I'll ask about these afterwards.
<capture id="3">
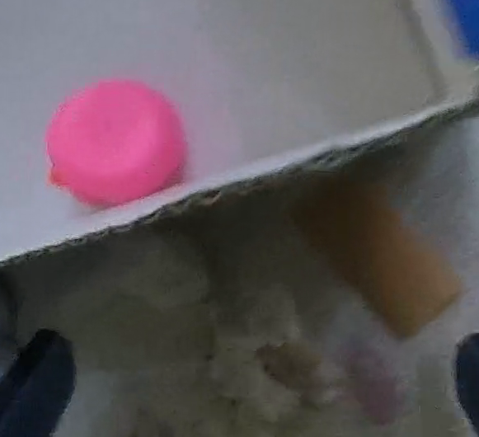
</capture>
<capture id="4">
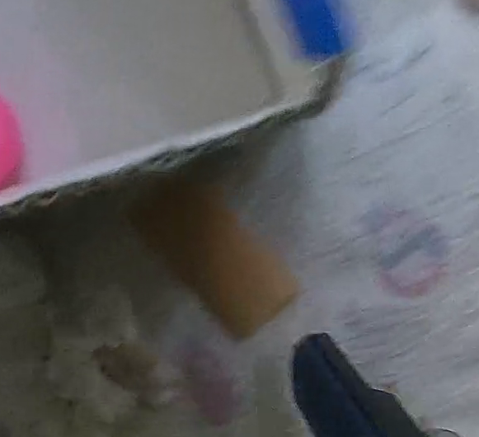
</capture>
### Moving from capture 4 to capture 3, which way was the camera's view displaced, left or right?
Left

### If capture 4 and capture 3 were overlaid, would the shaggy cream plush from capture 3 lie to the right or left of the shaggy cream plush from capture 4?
Right

